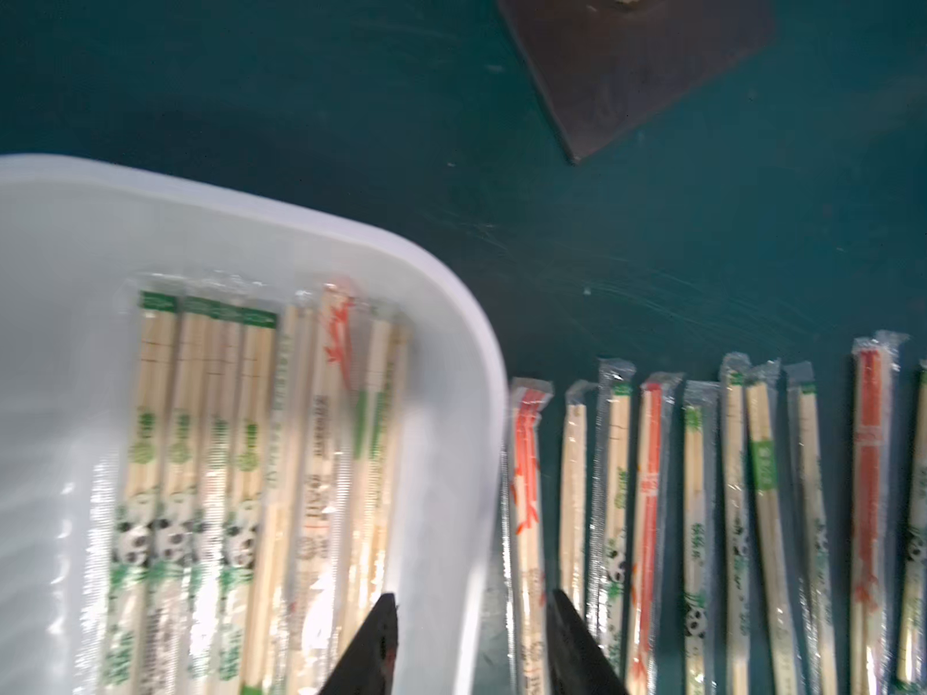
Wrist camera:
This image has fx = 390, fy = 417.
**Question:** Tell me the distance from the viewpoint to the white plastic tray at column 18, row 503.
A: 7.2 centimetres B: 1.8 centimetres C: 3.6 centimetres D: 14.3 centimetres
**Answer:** D: 14.3 centimetres

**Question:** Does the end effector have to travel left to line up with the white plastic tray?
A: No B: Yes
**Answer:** B: Yes

